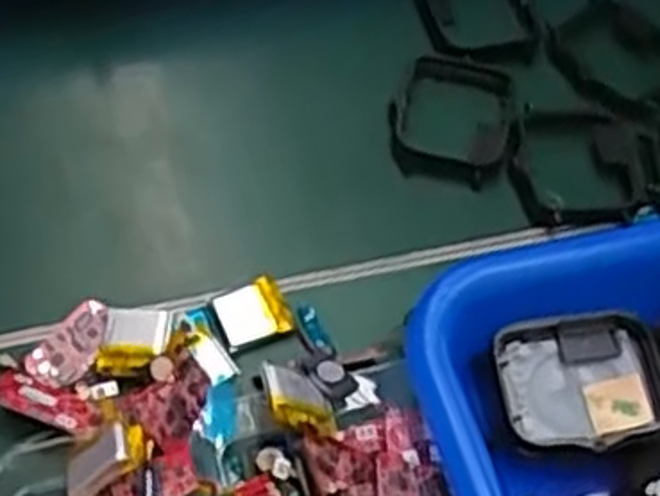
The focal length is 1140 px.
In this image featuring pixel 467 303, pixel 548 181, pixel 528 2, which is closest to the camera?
pixel 467 303

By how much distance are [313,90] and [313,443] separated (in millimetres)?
133

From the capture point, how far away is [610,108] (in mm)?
376

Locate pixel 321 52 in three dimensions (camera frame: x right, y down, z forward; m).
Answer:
(-0.003, -0.064, 0.376)

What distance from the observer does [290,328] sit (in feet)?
1.058

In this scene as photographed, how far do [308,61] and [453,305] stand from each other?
0.119 m

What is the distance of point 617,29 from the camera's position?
393mm

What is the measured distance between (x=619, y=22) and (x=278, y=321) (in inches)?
6.49

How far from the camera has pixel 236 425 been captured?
0.295m

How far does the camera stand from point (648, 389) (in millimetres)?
298

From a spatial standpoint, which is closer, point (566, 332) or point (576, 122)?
point (566, 332)

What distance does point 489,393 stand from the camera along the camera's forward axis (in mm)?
293

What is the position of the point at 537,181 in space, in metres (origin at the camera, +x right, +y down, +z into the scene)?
(0.064, -0.020, 0.353)

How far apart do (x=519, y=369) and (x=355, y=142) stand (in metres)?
0.100

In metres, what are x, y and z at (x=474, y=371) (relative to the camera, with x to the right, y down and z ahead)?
(0.037, 0.032, 0.293)

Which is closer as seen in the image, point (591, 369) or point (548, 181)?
point (591, 369)

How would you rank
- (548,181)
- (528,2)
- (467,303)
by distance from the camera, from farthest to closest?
(528,2) → (548,181) → (467,303)

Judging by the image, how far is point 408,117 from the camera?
367 mm

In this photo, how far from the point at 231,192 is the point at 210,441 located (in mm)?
91

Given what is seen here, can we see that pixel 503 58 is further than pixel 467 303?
Yes

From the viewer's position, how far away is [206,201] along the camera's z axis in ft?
1.148

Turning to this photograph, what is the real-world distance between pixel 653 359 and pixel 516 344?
0.118ft

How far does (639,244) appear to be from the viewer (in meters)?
0.306
